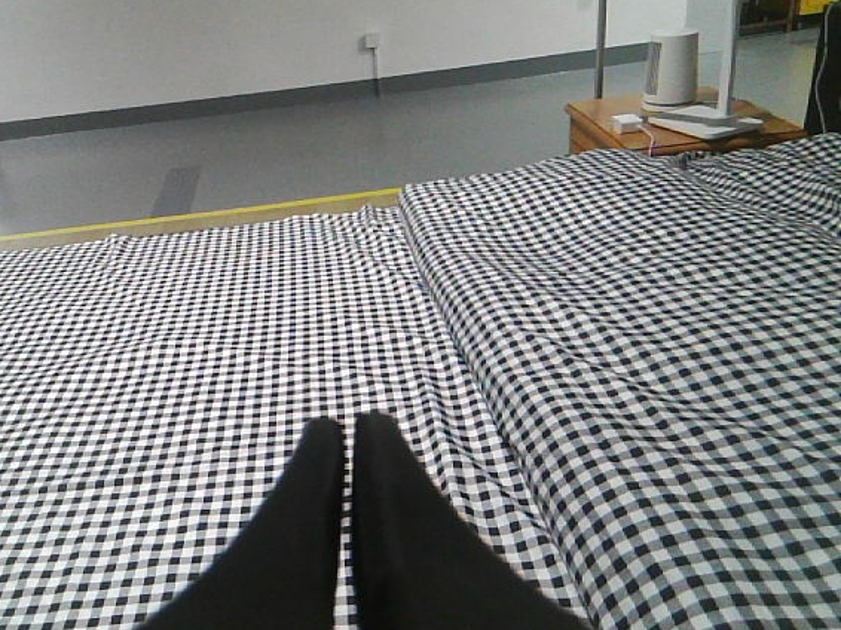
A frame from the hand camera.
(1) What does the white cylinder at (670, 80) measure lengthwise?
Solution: 0.18 metres.
